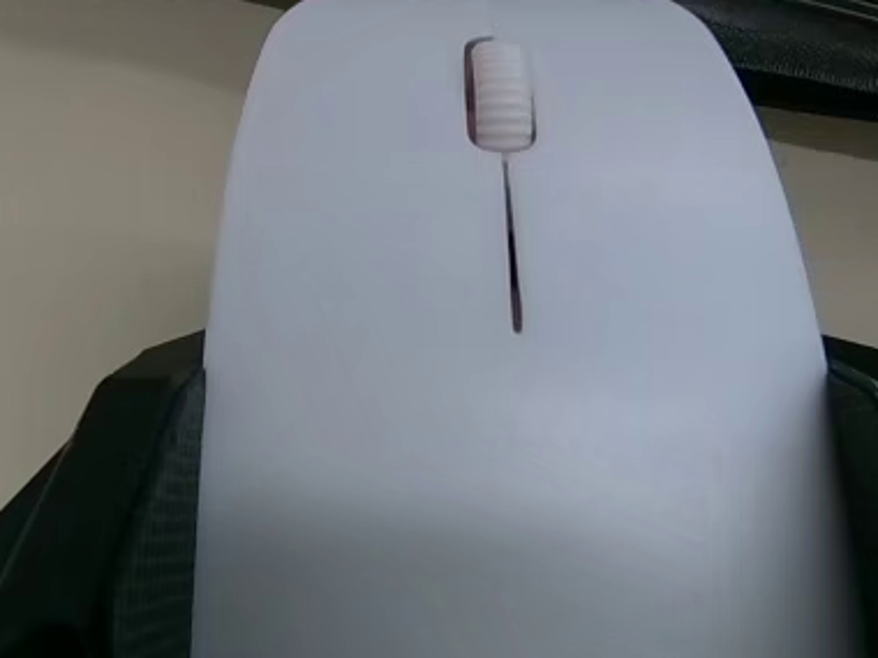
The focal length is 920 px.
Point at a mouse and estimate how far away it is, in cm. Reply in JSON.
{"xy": [525, 573], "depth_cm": 7.4}
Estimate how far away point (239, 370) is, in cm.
8.3
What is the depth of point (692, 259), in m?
0.086
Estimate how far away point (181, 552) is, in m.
0.074
